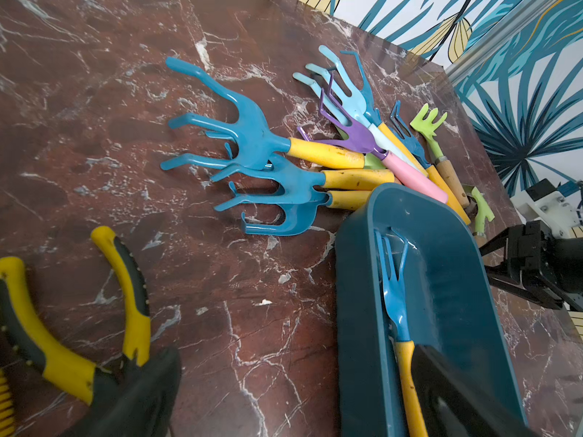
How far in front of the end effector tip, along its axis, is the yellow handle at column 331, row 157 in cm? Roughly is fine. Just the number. 21
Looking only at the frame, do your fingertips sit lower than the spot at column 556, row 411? no
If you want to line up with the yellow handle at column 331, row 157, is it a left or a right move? right
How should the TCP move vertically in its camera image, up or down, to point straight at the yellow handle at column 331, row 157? up
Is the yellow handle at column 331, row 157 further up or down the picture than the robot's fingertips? up
